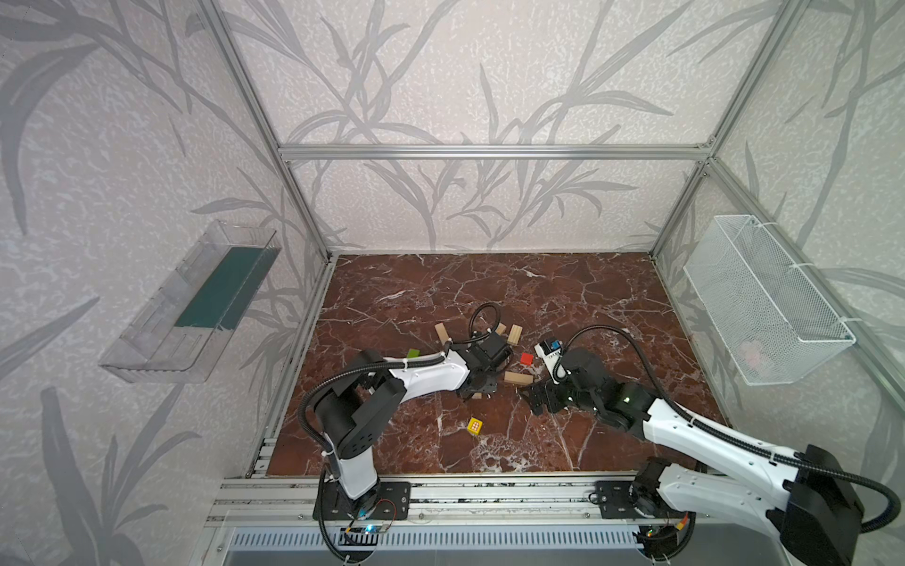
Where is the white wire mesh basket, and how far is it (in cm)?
(770, 320), 65.0 cm
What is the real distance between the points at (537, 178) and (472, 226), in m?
0.276
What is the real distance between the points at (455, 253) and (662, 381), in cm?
75.3
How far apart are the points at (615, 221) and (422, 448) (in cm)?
93.8
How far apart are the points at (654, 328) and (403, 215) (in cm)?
86.9
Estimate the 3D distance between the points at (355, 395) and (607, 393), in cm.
42.7
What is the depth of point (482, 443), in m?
0.834
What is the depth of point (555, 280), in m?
1.164
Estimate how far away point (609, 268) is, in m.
1.205
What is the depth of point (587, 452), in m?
0.821
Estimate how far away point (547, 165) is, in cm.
102.8
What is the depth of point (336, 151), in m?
0.967
